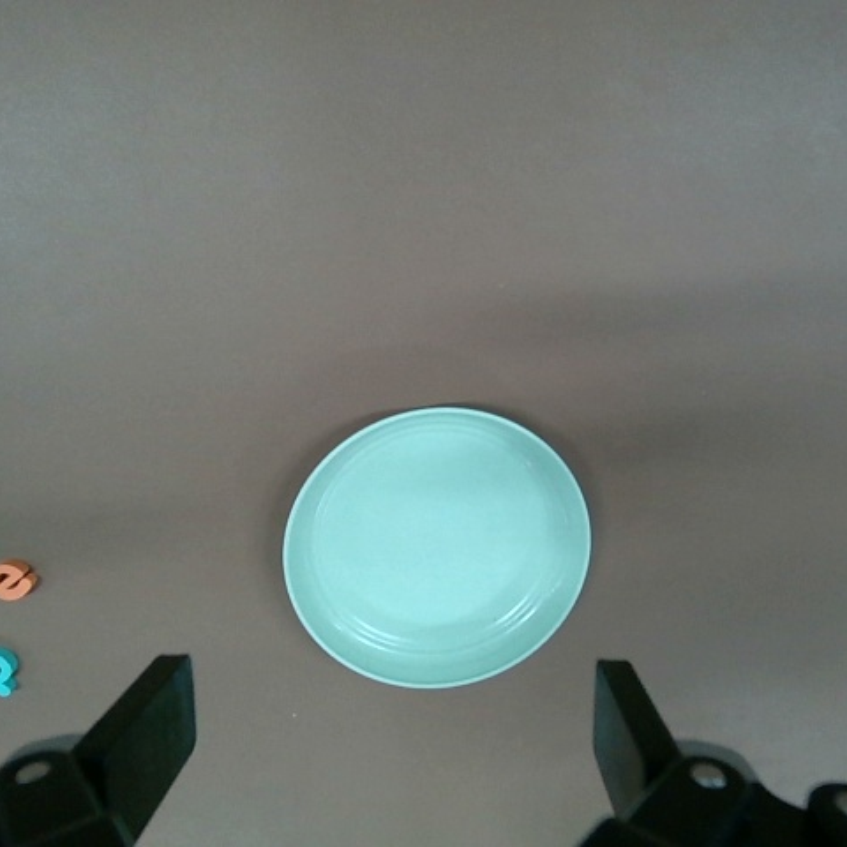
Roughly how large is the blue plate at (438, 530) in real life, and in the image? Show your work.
Physical span ≈ 19.6 cm
Edges: (284, 547), (588, 547)
Span in pixels = 588 - 284 = 304 px
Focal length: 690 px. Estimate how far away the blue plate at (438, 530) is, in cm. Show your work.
Distance from the camera = focal length · physical span / span in pixels = 690 · 19.6 / 304 = 44.5 cm
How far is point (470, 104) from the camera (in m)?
0.385
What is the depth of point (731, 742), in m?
0.538
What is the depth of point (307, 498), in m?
0.421
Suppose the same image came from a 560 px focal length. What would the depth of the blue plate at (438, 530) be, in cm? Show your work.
Distance from the camera = focal length · physical span / span in pixels = 560 · 19.6 / 304 = 36.1 cm
